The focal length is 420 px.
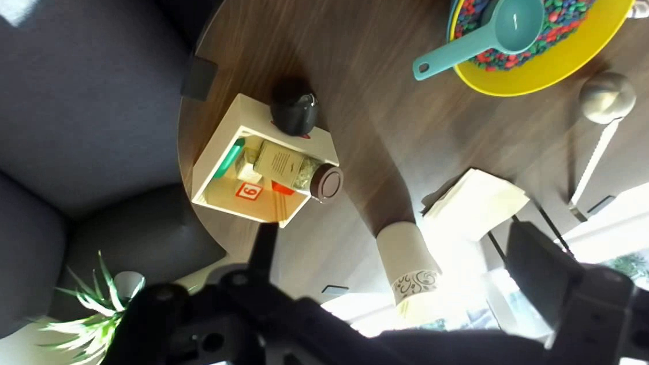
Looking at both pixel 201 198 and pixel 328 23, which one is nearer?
pixel 328 23

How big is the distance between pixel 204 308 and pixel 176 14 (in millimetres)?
1205

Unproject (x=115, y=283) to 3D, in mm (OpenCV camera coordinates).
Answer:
(-689, 333, 1382)

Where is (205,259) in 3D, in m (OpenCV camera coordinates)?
(-0.403, 0.261, 1.426)

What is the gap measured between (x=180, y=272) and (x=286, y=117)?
115.1 cm

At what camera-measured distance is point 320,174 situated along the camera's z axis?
0.456m

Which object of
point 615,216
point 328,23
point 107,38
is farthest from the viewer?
point 107,38

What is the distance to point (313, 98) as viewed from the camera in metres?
0.448

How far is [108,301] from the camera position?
1378mm

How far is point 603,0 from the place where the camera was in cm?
43.4

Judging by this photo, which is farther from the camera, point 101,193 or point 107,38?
point 101,193

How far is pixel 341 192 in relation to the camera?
25.14 inches

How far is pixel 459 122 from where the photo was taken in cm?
57.6

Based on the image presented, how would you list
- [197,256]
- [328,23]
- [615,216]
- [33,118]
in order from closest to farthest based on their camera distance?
1. [328,23]
2. [615,216]
3. [33,118]
4. [197,256]

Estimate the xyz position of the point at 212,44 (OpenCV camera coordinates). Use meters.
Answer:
(-0.117, -0.143, 0.438)

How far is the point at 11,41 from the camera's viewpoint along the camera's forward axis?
1.024 metres

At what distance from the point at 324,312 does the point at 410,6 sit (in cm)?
42.0

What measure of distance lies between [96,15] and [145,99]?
256mm

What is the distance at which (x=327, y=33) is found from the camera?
45.0 cm

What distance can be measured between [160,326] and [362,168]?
52.6cm

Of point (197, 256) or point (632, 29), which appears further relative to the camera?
point (197, 256)

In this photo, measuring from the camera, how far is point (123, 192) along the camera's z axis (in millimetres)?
1444

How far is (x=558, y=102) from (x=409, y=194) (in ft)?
0.787
